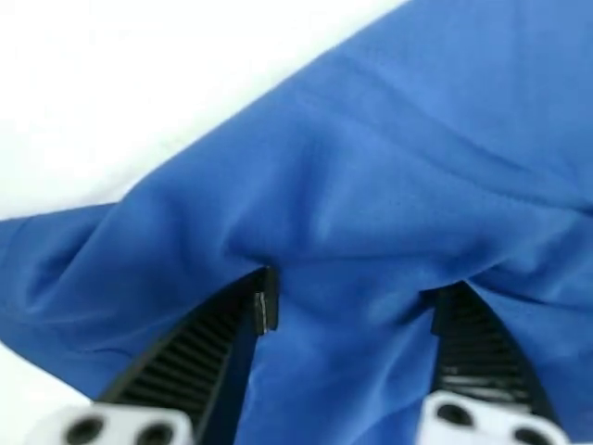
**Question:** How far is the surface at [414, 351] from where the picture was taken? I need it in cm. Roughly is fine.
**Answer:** 12 cm

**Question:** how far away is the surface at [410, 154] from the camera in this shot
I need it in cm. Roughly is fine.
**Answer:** 10 cm

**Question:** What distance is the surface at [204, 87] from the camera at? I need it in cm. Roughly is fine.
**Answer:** 10 cm

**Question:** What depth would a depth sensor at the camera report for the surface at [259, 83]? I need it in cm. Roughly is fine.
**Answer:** 10 cm

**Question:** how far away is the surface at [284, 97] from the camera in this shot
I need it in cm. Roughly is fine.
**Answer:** 9 cm

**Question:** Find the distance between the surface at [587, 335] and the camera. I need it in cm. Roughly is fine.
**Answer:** 12 cm

